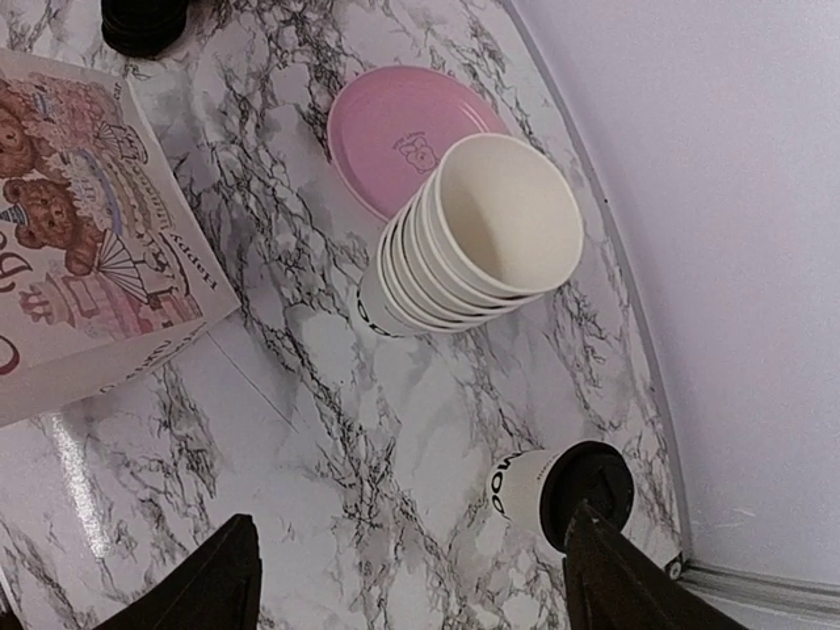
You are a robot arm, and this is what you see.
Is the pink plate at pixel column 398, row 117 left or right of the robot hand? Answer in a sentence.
With the gripper as reference, the pink plate at pixel column 398, row 117 sits to the left.
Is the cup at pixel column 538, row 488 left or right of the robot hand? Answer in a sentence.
With the gripper as reference, the cup at pixel column 538, row 488 sits to the right.
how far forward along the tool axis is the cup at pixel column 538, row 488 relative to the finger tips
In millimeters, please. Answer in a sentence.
Along the tool axis, the cup at pixel column 538, row 488 sits beyond the tool tip by 155 millimeters.
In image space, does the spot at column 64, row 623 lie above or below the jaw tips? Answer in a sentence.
The spot at column 64, row 623 appears below the jaw tips in the picture.
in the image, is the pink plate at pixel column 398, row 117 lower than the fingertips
No.
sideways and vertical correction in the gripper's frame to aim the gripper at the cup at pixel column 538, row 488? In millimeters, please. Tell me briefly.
The gripper should go 94 millimeters right and 161 millimeters down.
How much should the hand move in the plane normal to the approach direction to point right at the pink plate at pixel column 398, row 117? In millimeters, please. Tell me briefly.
You'd move 10 millimeters left and 76 millimeters up.
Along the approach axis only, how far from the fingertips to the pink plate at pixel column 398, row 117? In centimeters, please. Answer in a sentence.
Counting only the direction the gripper points, the pink plate at pixel column 398, row 117 is ahead of the jaw tips by 41.4 centimeters.
